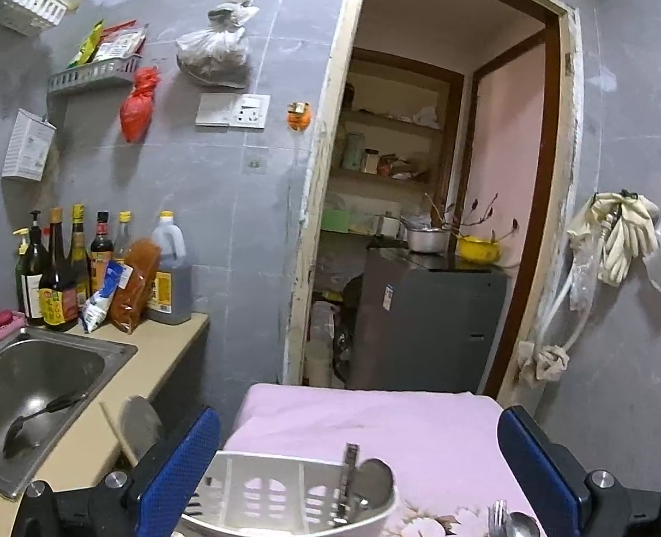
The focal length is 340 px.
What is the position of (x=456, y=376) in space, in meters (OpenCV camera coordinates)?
(0.550, 0.468, 1.347)

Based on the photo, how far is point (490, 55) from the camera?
1.557m

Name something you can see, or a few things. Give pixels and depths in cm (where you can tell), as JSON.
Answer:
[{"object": "sticker", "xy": [388, 297], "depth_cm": 132.1}, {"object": "grey cabinet", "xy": [425, 325], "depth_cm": 127.2}, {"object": "bottles", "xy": [57, 270]}]

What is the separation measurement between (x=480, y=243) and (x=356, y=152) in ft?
3.385

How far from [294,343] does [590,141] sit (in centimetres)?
109.6

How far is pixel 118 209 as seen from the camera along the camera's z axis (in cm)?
74.1

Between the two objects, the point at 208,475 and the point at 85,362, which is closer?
the point at 208,475

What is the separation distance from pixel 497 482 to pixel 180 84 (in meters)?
1.031

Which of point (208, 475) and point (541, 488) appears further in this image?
point (208, 475)

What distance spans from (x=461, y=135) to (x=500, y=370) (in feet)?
5.011

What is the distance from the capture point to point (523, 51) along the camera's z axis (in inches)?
47.77

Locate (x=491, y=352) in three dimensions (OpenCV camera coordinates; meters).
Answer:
(0.714, 0.362, 1.336)

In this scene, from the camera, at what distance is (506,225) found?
138.7 centimetres

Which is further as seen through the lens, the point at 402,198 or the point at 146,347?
the point at 402,198

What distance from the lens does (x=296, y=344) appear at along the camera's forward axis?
85.6 cm

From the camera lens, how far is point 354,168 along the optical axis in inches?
80.23

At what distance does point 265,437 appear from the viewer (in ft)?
1.303

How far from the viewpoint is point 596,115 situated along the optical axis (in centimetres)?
74.7
